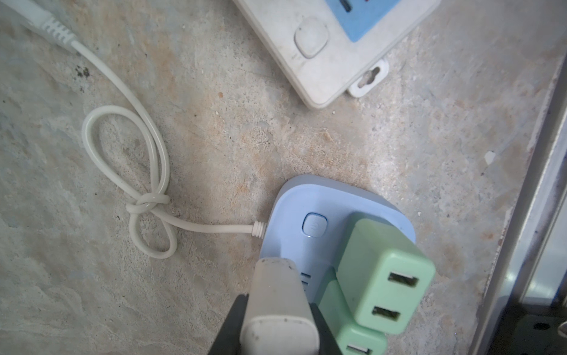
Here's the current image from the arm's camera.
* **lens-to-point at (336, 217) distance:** 129 millimeters
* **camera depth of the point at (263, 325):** 63 millimeters
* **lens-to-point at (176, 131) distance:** 156 millimeters
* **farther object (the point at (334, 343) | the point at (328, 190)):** the point at (328, 190)
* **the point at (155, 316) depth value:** 203 millimeters
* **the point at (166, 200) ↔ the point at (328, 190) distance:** 133 millimeters
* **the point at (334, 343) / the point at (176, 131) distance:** 159 millimeters
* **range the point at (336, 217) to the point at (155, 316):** 217 millimeters
